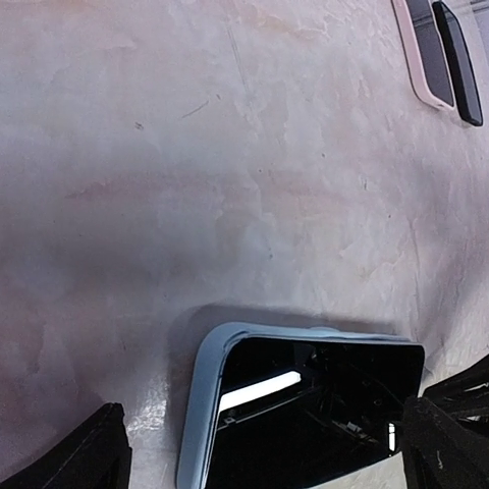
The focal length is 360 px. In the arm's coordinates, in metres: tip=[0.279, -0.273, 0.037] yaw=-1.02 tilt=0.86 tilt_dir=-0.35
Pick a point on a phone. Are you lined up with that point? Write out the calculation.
Phone: at (468, 101)
Going straight down, the gripper lands at: (221, 403)
Gap right in the image ≈ 0.321 m
Gap up in the image ≈ 0.210 m
Image right, in the arm's axes = (cos(yaw), sin(yaw)) = (cos(-1.02), sin(-1.02)) = (0.523, -0.852)
Image up, in the arm's axes = (-sin(yaw), cos(yaw)) = (0.852, 0.523)
Move = gap right × image right + gap up × image up = 0.321 × (0.523, -0.852) + 0.210 × (0.852, 0.523) = (0.347, -0.164) m
Target = tip + move = (0.279, -0.273) + (0.347, -0.164) = (0.626, -0.437) m
Length of the move = √(0.347² + (-0.164)²) = 0.384 m
Lined up (within 0.02 m)? 0.384 ≥ 0.02, so no
